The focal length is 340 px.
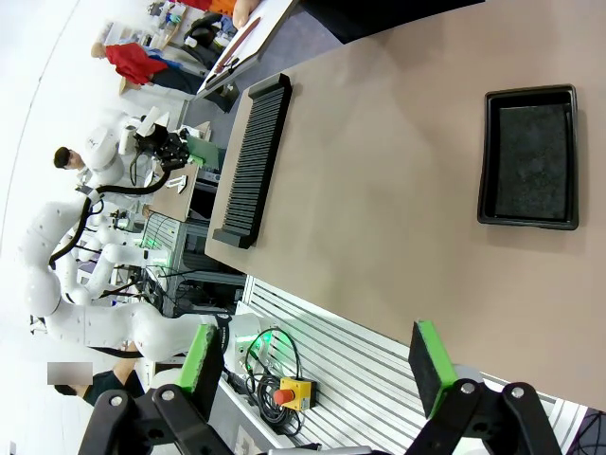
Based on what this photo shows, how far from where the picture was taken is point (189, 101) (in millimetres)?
4663

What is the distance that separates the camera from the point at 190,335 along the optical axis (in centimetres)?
89.3

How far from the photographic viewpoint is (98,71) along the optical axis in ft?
12.329

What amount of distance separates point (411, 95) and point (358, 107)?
133 millimetres

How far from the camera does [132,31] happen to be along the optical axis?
381.7cm

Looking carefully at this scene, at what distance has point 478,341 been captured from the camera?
397 millimetres

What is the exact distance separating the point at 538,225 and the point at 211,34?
11.611ft

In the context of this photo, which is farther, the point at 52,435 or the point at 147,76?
the point at 52,435

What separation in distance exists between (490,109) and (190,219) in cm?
190.7

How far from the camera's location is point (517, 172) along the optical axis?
38.0 centimetres

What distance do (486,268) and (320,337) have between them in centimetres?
52.9

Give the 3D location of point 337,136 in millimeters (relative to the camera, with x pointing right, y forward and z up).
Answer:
(71, 697, 207)

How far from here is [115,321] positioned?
754 millimetres

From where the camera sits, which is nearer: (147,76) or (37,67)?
(147,76)

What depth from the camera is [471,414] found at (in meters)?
0.081

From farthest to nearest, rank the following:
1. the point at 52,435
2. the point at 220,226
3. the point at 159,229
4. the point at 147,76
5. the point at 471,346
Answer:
the point at 52,435 > the point at 147,76 > the point at 159,229 > the point at 220,226 > the point at 471,346

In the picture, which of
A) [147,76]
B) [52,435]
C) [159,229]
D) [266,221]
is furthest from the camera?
[52,435]

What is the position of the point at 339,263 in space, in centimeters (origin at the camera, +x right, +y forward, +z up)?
(6.6, 63.0, -5.5)

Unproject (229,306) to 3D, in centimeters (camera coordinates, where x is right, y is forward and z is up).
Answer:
(-60.9, 270.1, -59.1)

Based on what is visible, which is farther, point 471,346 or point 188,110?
point 188,110

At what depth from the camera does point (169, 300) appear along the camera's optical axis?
1.925m

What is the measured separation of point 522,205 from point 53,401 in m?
5.108

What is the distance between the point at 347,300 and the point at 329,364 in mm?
290
